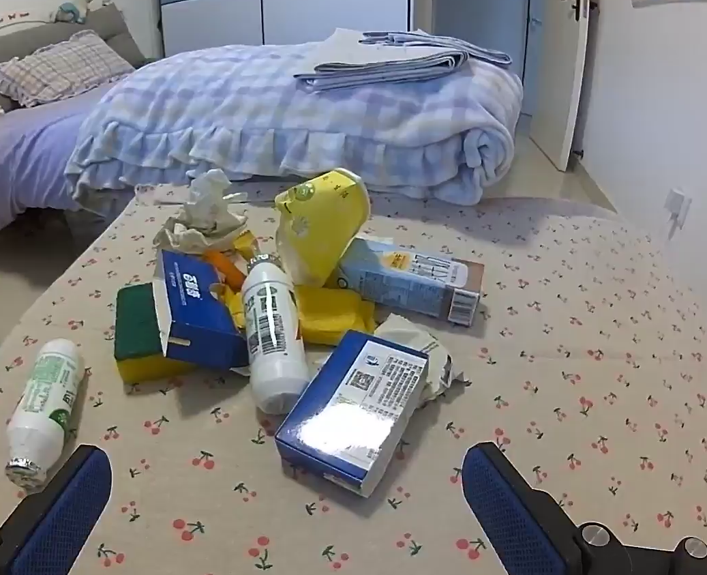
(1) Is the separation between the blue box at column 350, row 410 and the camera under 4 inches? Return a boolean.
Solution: false
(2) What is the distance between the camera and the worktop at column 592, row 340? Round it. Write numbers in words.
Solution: thirteen inches
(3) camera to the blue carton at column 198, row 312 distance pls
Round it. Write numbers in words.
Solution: ten inches
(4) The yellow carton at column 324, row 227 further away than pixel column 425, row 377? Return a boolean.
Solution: true
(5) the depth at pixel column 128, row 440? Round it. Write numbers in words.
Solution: nine inches
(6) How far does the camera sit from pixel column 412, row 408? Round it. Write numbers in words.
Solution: nine inches
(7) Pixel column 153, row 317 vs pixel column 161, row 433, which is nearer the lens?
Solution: pixel column 161, row 433
